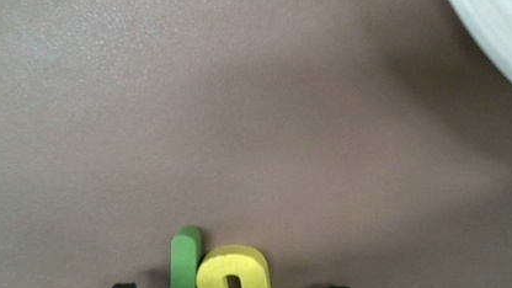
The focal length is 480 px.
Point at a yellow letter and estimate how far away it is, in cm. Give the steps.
Position in the image: (243, 262)
Opposite edges: (197, 286), (269, 282)
Size in the image = sqrt((269 - 197)**2 + (286 - 282)**2) = 72 px
Physical size ~ 2.3 cm
Depth = focal length * physical size / size in the image = 480 * 2.3 / 72 = 15.3 cm
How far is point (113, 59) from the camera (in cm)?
14.9
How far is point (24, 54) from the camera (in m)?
0.151
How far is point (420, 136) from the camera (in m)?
0.145
